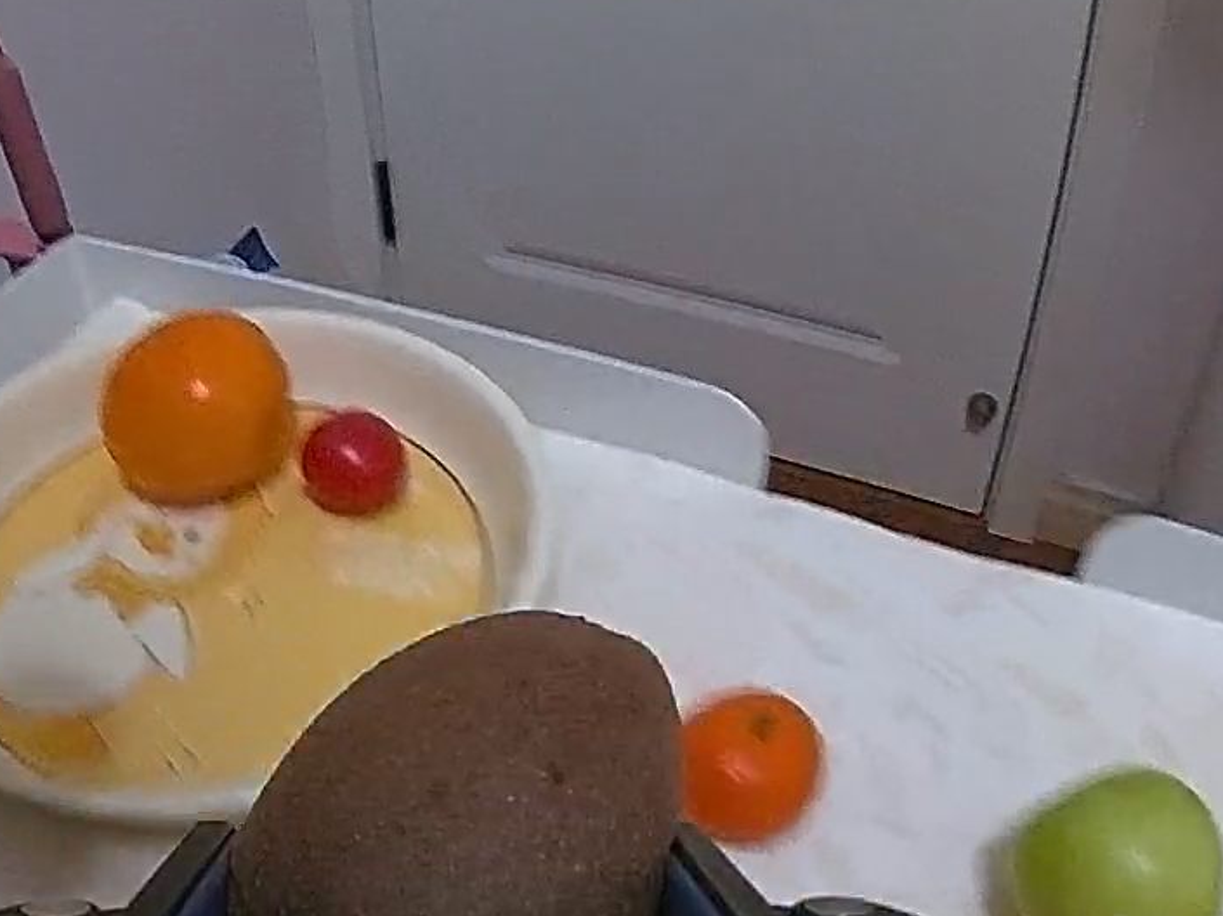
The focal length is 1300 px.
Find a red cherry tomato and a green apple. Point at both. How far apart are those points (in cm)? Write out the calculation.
Red cherry tomato: pixel (356, 467), depth: about 38.7 cm
Green apple: pixel (1128, 842), depth: about 25.1 cm
Difference in the image plane: about 19.7 cm
Depth difference = 38.7 - 25.1 = 13.6 cm
Straight-line distance = sqrt(difference in the image plane^2 + depth difference^2) = sqrt(19.7^2 + 13.6^2) = 23.9 cm
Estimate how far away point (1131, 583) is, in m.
0.347
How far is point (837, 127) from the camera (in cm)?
119.4
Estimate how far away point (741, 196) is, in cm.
130.0
